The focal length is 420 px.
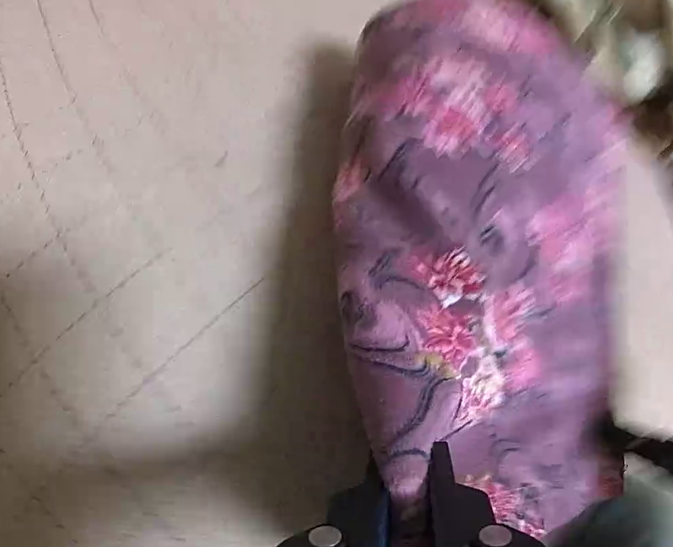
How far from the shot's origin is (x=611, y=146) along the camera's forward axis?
191mm

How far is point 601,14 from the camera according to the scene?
41.0 centimetres

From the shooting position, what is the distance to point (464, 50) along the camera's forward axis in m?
0.153

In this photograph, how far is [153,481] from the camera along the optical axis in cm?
11.3

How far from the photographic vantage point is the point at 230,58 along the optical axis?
205mm

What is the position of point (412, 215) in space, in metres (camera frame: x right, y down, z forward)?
(0.023, -0.018, 0.125)

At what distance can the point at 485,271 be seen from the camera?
0.130m

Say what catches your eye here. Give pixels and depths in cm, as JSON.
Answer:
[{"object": "quilted beige cushion", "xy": [75, 196], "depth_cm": 14.2}]

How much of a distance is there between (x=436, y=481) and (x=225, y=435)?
7.5 cm

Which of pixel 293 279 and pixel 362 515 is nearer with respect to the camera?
pixel 362 515

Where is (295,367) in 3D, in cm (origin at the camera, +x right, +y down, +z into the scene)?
(-1.6, 3.5, 15.3)

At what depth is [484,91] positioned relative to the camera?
0.150 meters

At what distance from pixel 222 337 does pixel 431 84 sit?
120 mm

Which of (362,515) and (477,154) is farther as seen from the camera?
(477,154)

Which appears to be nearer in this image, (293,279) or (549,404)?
(549,404)

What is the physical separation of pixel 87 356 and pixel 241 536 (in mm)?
79

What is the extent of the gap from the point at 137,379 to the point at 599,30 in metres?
0.624

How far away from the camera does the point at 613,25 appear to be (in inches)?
16.06
